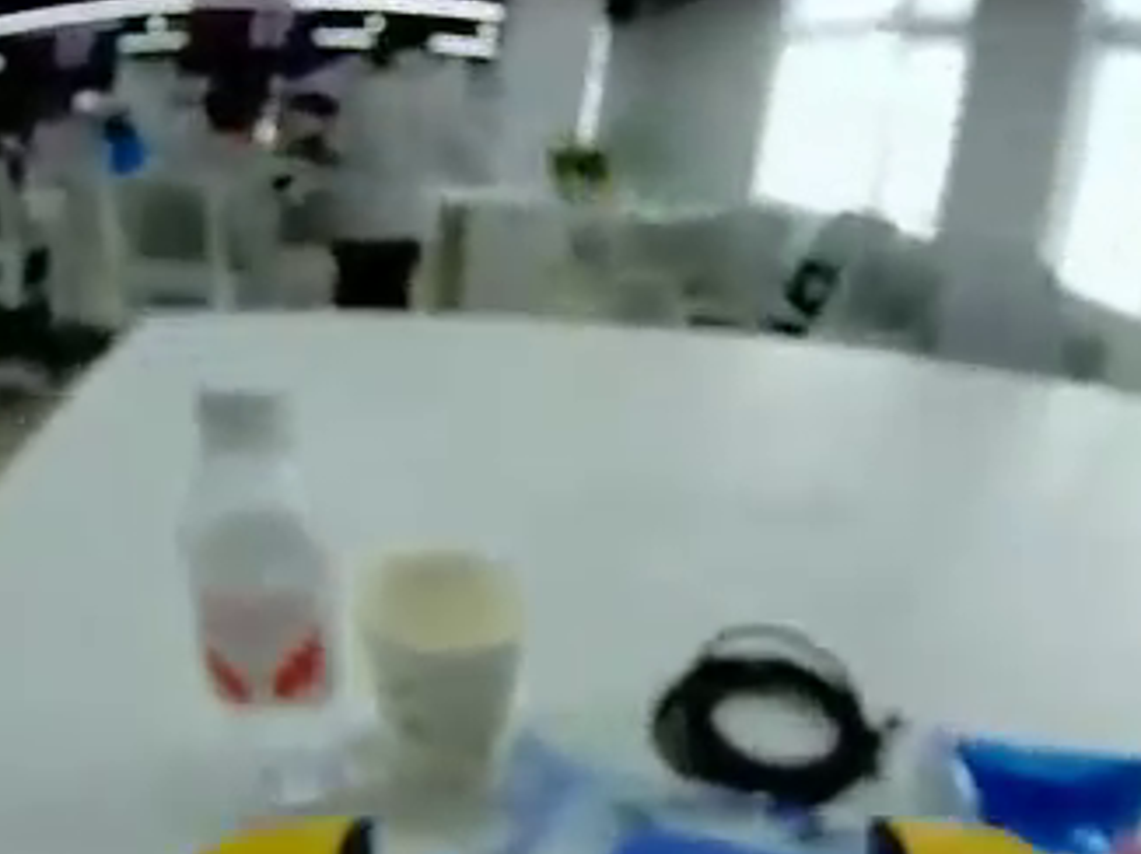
Question: To pick up the paper cup @ (439, 614), how wide is it across? Give it in cm. No need to be exact. Digits only.
Answer: 6

Question: What's the overall length of the paper cup @ (439, 614)? Give it in cm. No need to be exact. Digits only.
Answer: 10

